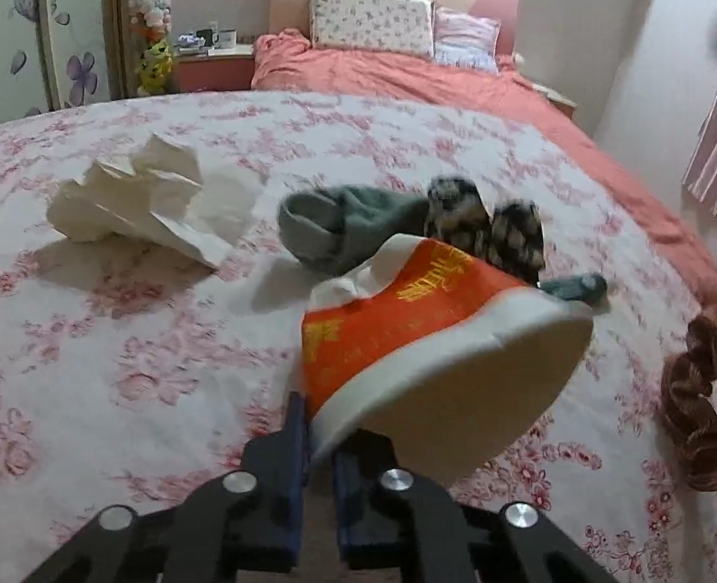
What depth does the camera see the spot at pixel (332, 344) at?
4.4 in
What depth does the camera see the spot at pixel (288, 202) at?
7.0 in
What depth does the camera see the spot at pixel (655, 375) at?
7.1 in
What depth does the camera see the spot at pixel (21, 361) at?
4.9 in
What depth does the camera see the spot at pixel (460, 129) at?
15.2 in
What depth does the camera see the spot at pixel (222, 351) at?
6.0 in
